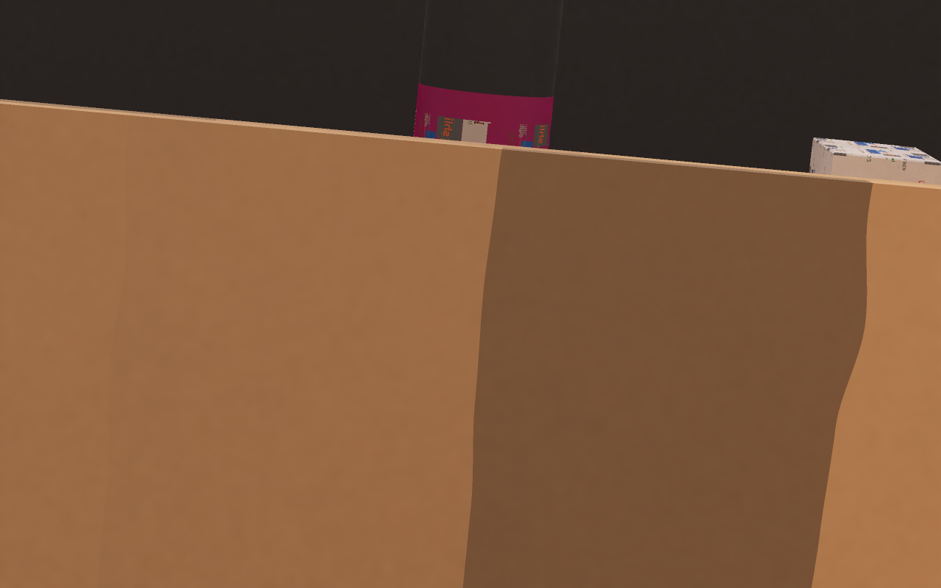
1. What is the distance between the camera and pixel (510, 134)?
~1.52 m.
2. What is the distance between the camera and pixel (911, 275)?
~1.00 m.
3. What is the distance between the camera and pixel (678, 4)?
~2.05 m.
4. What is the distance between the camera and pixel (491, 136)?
~1.52 m.
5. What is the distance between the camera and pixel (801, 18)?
~2.05 m.
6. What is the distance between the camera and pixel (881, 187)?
~1.00 m.
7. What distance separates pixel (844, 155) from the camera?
~1.32 m.
